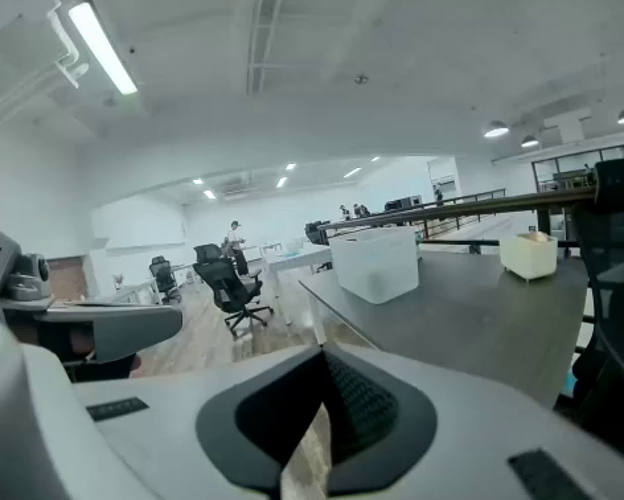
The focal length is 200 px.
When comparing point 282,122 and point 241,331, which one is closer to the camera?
point 241,331

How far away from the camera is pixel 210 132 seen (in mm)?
2518

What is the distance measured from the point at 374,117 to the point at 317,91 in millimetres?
1064

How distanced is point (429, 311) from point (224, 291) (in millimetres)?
2085

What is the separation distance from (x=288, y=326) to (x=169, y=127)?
3.231 metres

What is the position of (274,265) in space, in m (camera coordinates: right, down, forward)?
(-0.399, 0.162, 2.100)

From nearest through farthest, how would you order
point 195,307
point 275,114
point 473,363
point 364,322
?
point 473,363
point 364,322
point 275,114
point 195,307

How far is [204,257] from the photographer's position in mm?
1932

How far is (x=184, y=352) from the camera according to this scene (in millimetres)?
1907

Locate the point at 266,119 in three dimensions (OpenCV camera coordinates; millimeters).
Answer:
(-707, -1936, 2625)

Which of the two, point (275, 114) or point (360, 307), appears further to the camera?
point (275, 114)

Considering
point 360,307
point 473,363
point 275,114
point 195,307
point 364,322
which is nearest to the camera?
point 473,363

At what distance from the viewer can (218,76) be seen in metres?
1.961

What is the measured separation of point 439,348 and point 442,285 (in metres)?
0.354

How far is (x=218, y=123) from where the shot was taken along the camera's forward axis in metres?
2.496

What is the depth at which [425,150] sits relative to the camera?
3401 millimetres

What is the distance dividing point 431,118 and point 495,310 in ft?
14.184

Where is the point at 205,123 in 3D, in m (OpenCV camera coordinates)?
(-1.590, -1.825, 2.447)

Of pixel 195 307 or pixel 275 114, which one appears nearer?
pixel 275 114

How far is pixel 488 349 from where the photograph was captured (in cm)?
28.9

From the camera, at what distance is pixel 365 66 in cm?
219.5

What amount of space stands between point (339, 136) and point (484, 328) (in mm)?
3303

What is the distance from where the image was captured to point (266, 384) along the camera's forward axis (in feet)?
0.235
